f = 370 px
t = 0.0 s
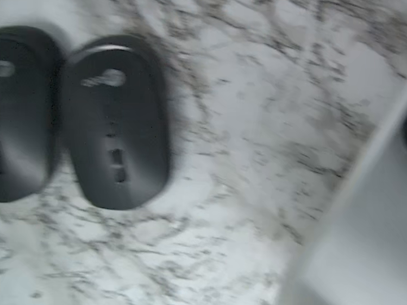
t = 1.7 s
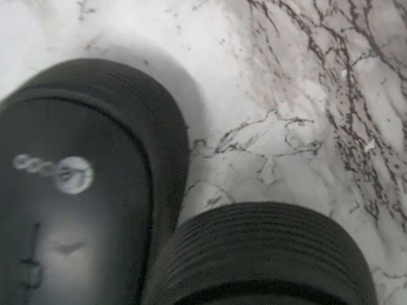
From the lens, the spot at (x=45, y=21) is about 14 centimeters away.
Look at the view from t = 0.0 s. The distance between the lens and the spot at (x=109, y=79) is 22 centimeters.
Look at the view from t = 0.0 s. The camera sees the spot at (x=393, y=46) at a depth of 23 centimeters.
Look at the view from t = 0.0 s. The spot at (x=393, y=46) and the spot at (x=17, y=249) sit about 26 centimeters from each other.
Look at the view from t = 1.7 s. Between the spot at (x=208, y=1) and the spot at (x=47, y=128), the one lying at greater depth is the spot at (x=208, y=1).
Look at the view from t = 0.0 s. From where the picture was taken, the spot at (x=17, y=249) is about 24 centimeters away.
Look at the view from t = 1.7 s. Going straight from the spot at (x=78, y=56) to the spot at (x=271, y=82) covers 7 centimeters.
